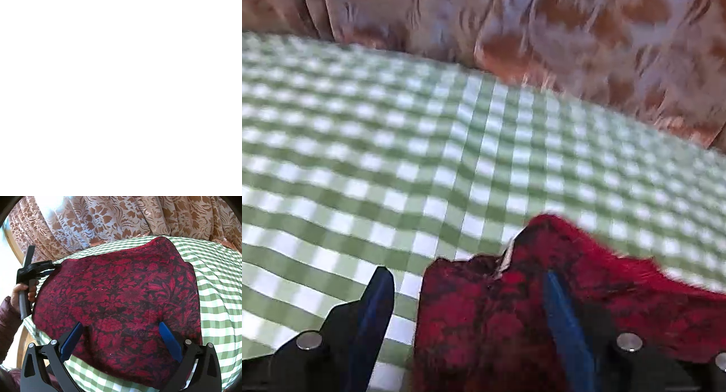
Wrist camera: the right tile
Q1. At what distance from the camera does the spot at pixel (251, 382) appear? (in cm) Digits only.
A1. 6.0

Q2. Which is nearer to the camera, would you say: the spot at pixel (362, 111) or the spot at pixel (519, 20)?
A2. spot at pixel (362, 111)

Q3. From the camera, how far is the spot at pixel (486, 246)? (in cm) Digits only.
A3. 22.7

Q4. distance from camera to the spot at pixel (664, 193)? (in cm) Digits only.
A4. 31.1

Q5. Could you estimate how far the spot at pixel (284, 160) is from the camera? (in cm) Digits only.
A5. 22.9

